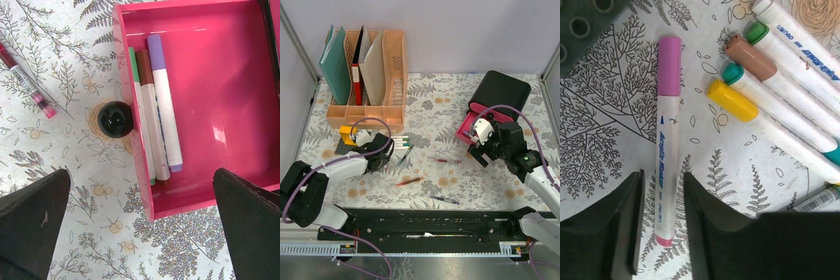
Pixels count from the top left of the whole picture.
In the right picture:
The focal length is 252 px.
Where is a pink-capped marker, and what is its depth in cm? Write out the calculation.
Position in the image: (668, 116)
Edge pixels: (664, 247), (670, 36)
Apparent span = sqrt((670 - 664)**2 + (247 - 36)**2) = 211 px
Actual span ~ 12.4 cm
Depth = focal length * actual span / apparent span = 252 * 12.4 / 211 = 14.8 cm
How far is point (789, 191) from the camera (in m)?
0.178
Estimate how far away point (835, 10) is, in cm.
15.4
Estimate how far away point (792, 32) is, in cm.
14.2
